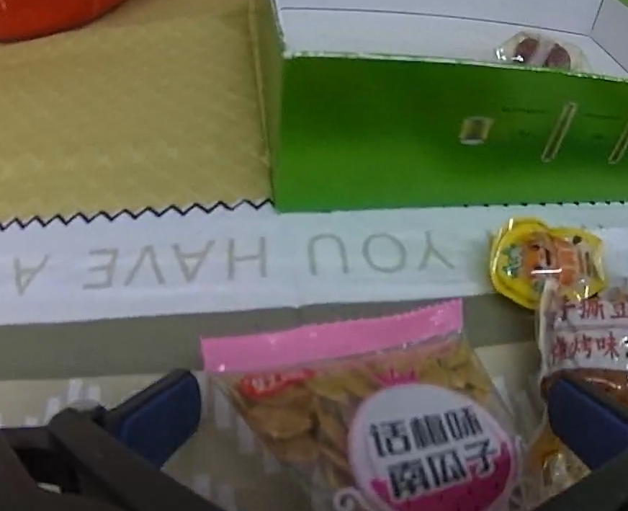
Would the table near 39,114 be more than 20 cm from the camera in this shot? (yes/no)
yes
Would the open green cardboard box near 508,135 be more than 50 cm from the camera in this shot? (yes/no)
no
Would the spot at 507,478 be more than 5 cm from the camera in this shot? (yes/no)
yes
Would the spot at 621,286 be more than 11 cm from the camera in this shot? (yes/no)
yes
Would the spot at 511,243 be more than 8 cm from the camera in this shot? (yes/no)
yes
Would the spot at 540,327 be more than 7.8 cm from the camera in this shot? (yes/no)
yes
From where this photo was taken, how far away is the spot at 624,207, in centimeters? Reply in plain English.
Somewhere near 22.5 cm.
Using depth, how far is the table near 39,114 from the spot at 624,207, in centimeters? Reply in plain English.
It comes to 29.3 cm.
